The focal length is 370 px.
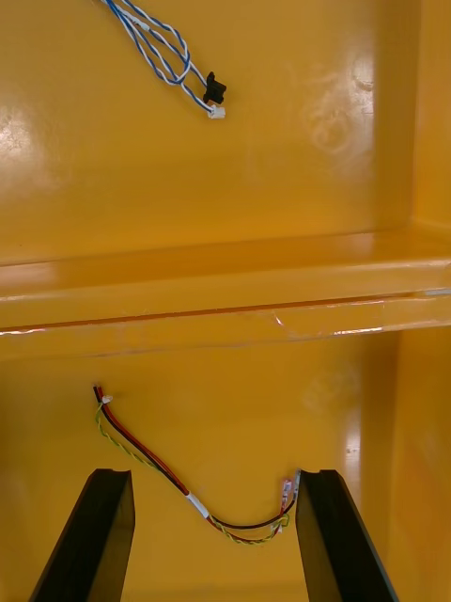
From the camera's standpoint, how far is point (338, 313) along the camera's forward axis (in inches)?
6.40

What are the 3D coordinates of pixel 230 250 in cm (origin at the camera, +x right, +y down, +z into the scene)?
(0.7, -2.8, 20.6)

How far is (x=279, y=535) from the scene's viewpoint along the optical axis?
0.277m

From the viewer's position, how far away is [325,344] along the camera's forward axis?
0.234 meters

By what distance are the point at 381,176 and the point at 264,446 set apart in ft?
0.611

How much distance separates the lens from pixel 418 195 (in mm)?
208

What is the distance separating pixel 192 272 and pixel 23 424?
0.566ft

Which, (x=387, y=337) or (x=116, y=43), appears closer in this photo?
(x=116, y=43)

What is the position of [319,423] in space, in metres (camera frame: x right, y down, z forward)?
(0.069, 0.083, 0.250)

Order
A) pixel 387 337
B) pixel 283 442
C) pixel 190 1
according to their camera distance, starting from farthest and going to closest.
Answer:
pixel 283 442
pixel 387 337
pixel 190 1

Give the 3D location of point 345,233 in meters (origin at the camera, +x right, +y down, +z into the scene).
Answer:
(0.075, -0.039, 0.216)

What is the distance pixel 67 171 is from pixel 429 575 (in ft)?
1.108

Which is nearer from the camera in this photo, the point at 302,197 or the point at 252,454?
the point at 302,197

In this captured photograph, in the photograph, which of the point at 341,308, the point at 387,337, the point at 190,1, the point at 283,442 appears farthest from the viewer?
the point at 283,442

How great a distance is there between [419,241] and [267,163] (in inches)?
3.54

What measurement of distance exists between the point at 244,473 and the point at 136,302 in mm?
166

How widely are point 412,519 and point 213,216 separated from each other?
0.241 metres

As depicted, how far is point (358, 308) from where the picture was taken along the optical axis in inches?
6.38

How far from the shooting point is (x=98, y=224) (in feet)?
0.701

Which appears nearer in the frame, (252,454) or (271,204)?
(271,204)

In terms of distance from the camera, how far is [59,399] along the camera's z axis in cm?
24.3

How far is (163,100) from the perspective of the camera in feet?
0.640

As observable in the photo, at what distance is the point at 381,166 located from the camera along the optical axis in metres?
0.206
